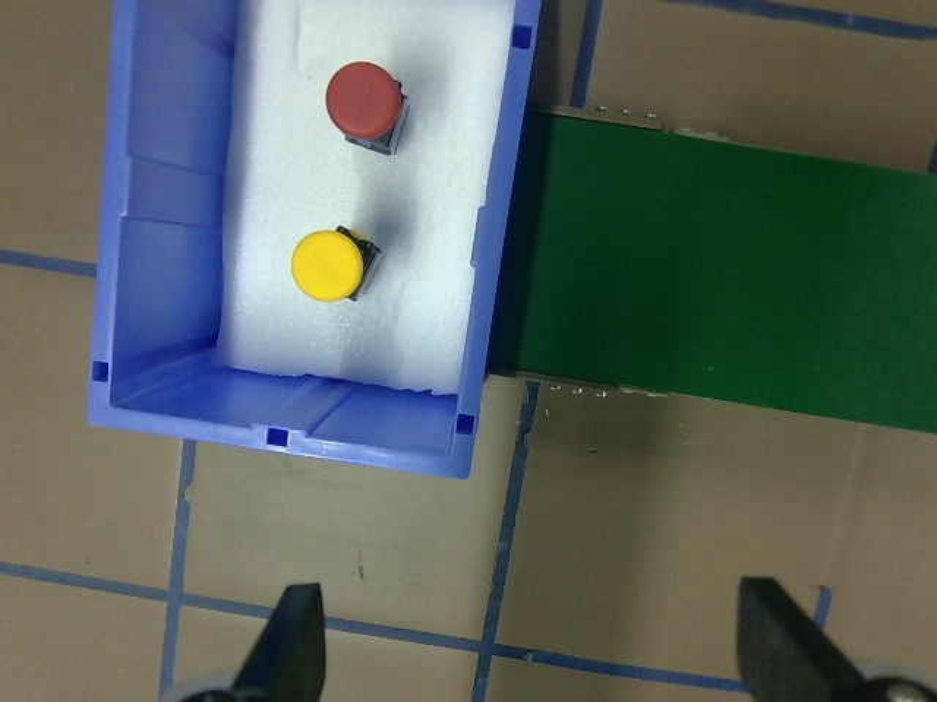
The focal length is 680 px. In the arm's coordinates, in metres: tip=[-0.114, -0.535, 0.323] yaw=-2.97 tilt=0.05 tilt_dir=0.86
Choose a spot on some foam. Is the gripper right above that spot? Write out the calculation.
Foam: pixel (297, 182)
Spot straight below the gripper: (506, 374)
Gap right in the image: about -0.132 m
Gap up in the image: about 0.129 m
Image right, in the arm's axes = (cos(yaw), sin(yaw)) = (cos(-2.97), sin(-2.97)) = (-0.985, -0.171)
Image up, in the arm's axes = (-sin(yaw), cos(yaw)) = (0.171, -0.985)
Move = gap right * image right + gap up * image up = -0.132 * (-0.985, -0.171) + 0.129 * (0.171, -0.985) = (0.152, -0.104) m
New position = tip + move = (-0.114, -0.535) + (0.152, -0.104) = (0.038, -0.639) m
Length of the move = sqrt(0.152^2 + (-0.104)^2) = 0.184 m
Lined up (within 0.02 m)? 0.184 >= 0.02, so no
